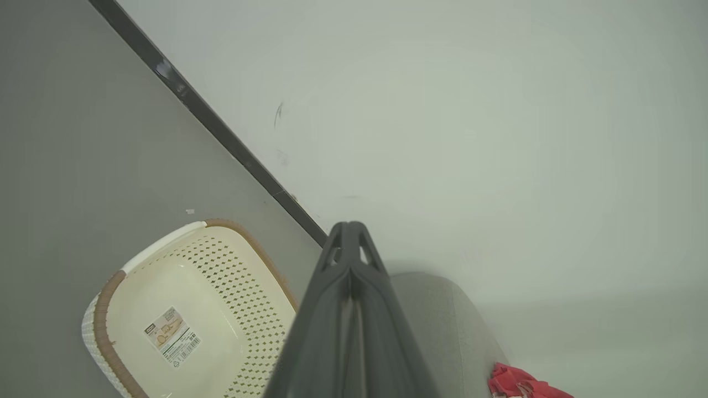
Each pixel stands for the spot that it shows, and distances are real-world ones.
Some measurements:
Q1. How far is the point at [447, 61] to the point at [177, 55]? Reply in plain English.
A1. The distance separating the point at [447, 61] and the point at [177, 55] is roughly 49.2 cm.

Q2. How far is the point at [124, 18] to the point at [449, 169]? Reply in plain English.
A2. The distance separating the point at [124, 18] and the point at [449, 169] is roughly 67.8 cm.

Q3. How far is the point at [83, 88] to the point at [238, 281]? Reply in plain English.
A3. The distance separating the point at [83, 88] and the point at [238, 281] is roughly 38.8 cm.

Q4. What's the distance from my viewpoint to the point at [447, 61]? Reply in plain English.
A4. Along the camera's viewing axis, the point at [447, 61] is 43.4 cm out.

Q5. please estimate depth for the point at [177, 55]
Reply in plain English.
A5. Looking through the camera, the point at [177, 55] is about 50.7 cm away.

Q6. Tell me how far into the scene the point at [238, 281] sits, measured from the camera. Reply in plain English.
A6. Seen from the camera, the point at [238, 281] lies at a depth of 45.1 cm.

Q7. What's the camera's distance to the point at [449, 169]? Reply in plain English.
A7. The camera depth at the point at [449, 169] is 56.4 cm.

